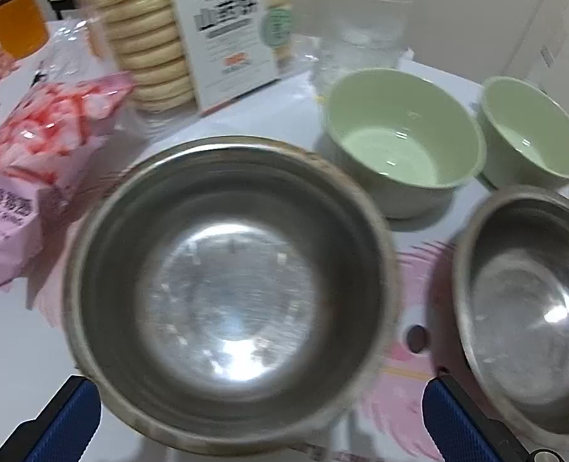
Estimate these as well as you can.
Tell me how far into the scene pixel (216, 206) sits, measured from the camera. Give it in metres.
about 0.295 m
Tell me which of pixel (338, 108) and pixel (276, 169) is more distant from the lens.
pixel (338, 108)
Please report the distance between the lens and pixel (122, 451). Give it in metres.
about 0.217 m
